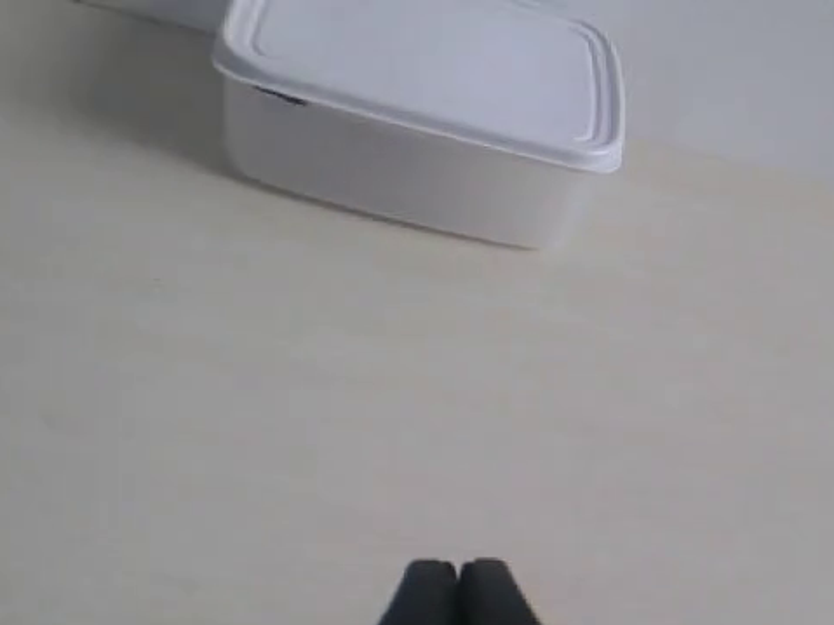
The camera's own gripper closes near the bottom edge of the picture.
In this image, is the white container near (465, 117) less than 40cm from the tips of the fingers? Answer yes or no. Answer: yes
